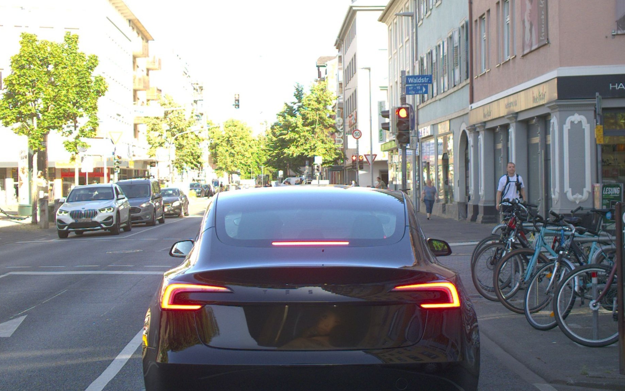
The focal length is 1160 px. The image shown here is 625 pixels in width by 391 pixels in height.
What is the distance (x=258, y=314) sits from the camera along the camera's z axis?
5.87 m

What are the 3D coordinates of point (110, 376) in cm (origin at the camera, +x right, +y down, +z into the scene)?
(-156, 138, 894)

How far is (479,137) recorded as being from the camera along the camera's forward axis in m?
39.9

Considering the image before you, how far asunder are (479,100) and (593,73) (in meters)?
13.4

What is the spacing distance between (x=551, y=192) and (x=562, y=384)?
22.0 meters

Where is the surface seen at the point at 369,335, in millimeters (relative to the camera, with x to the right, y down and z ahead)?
(277, 677, 5671)

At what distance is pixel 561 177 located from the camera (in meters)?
30.1

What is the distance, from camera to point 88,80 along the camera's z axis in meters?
52.1

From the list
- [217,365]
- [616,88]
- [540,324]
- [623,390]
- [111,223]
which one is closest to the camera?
[217,365]

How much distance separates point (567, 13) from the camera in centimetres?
2746

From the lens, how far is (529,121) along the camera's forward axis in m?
32.2

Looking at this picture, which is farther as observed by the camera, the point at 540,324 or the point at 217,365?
the point at 540,324

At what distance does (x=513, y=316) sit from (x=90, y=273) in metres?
8.57

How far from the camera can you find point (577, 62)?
27198mm

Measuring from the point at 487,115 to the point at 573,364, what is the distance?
29.3m

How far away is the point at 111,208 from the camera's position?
34.6 meters

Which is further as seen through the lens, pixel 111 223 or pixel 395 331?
pixel 111 223

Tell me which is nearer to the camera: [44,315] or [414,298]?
[414,298]

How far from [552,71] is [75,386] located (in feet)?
73.7

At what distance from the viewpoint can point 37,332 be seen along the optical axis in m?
11.7

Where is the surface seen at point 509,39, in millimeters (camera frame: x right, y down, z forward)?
(5952, -4653, 35046)

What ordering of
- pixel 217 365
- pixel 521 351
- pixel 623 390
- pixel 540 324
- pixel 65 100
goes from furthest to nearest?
pixel 65 100, pixel 540 324, pixel 521 351, pixel 623 390, pixel 217 365

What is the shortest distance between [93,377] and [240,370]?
362cm
